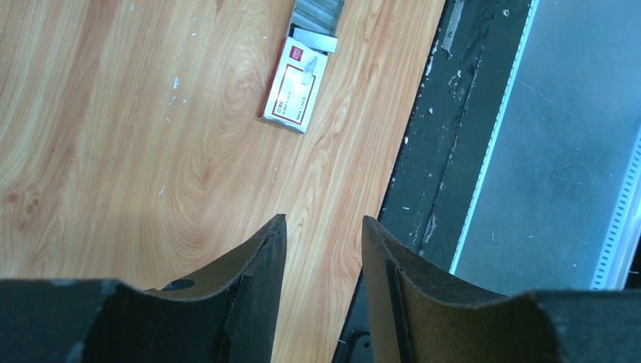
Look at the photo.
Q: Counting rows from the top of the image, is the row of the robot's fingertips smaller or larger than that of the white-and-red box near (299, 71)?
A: Larger.
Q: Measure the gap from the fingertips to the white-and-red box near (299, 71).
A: Roughly 0.16 m.
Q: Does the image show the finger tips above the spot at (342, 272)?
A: Yes.
